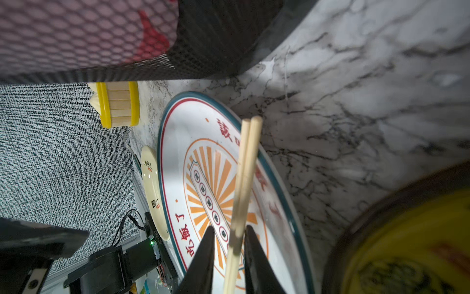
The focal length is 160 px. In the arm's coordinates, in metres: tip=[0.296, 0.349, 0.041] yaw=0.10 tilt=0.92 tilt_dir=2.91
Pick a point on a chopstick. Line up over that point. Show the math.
Chopstick: at (252, 126)
Where the gripper would land: (255, 220)
Gap right in the image ~ 0.017 m
Gap up in the image ~ 0.062 m
Image right, in the arm's axes = (cos(yaw), sin(yaw)) = (cos(0.10), sin(0.10)) = (0.995, 0.100)
Image up, in the arm's axes = (-sin(yaw), cos(yaw)) = (-0.100, 0.995)
Move = gap right * image right + gap up * image up = 0.017 * (0.995, 0.100) + 0.062 * (-0.100, 0.995) = (0.011, 0.063) m
Goal = tip + move = (0.296, 0.349) + (0.011, 0.063) = (0.307, 0.412) m
Length of the move = sqrt(0.011**2 + 0.063**2) = 0.064 m
Already lined up (within 0.02 m)? 0.064 >= 0.02, so no
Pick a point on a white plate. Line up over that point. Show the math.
White plate: at (199, 126)
Where the gripper would land: (255, 220)
Gap right in the image ~ -0.059 m
Gap up in the image ~ 0.053 m
Image right, in the arm's axes = (cos(yaw), sin(yaw)) = (cos(0.10), sin(0.10)) = (0.995, 0.100)
Image up, in the arm's axes = (-sin(yaw), cos(yaw)) = (-0.100, 0.995)
Move = gap right * image right + gap up * image up = -0.059 * (0.995, 0.100) + 0.053 * (-0.100, 0.995) = (-0.064, 0.047) m
Goal = tip + move = (0.296, 0.349) + (-0.064, 0.047) = (0.232, 0.396) m
Length of the move = sqrt((-0.064)**2 + 0.047**2) = 0.079 m
Already lined up (within 0.02 m)? 0.079 >= 0.02, so no
